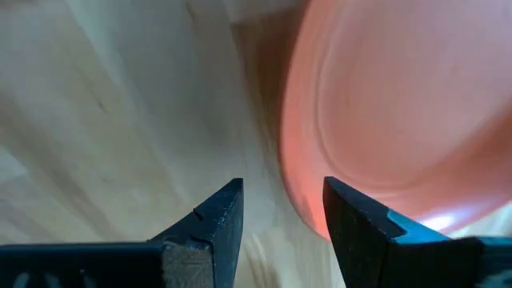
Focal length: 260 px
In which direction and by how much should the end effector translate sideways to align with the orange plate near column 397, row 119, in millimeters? 61 mm right.
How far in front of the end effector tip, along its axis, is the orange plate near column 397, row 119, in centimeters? 3.7 cm.
